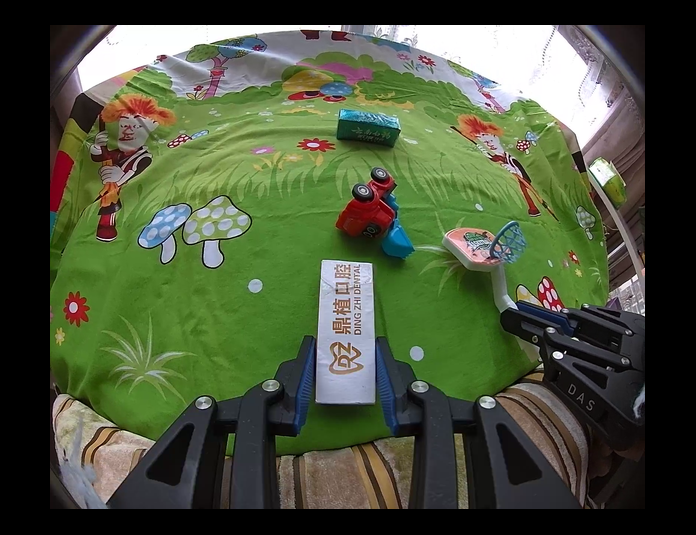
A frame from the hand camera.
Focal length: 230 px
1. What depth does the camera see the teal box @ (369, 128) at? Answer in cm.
21 cm.
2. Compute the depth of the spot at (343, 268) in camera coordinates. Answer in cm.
13 cm.
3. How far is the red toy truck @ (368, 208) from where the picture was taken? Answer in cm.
14 cm.
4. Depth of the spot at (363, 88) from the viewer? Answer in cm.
30 cm.
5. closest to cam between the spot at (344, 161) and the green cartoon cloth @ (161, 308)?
The green cartoon cloth @ (161, 308).
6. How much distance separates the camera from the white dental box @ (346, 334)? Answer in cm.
12 cm.
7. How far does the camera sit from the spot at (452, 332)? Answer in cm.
14 cm.
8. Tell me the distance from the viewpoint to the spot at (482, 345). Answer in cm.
14 cm.
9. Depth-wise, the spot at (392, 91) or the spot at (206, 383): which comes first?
The spot at (206, 383).
